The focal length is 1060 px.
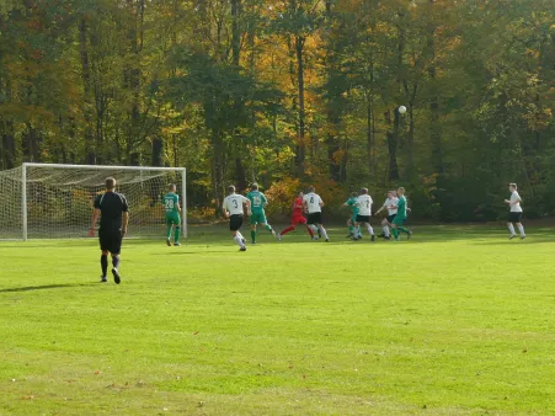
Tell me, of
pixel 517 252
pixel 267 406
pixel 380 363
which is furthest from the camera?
pixel 517 252

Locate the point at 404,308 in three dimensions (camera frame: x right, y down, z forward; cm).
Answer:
(171, 135, 1433)

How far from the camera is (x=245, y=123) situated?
195 feet

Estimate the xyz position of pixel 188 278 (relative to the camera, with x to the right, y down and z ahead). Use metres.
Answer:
(-1.64, 1.31, 19.67)

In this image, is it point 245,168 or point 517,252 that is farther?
point 245,168

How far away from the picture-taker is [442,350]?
35.0 feet

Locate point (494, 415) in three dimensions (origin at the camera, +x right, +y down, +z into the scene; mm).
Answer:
(1549, 1483, 7602)

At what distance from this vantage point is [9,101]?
199 ft

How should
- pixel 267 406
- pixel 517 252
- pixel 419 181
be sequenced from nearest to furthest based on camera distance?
pixel 267 406 → pixel 517 252 → pixel 419 181

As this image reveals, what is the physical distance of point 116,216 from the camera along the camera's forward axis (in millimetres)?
19179

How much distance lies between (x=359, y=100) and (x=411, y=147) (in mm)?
4514

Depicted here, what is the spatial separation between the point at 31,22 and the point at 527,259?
1704 inches

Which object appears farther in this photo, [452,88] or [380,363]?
[452,88]

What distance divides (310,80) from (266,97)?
6664 millimetres

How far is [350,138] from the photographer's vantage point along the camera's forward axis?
63.5 meters

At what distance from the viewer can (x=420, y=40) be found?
60.2 m

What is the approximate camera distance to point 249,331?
39.6 ft

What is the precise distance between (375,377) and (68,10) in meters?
54.9

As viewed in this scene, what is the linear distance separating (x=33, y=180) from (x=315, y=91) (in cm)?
2189

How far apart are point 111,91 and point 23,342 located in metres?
54.6

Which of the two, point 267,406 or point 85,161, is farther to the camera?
point 85,161

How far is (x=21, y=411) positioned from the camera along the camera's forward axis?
7.87 metres

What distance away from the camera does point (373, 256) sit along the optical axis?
26.7 m
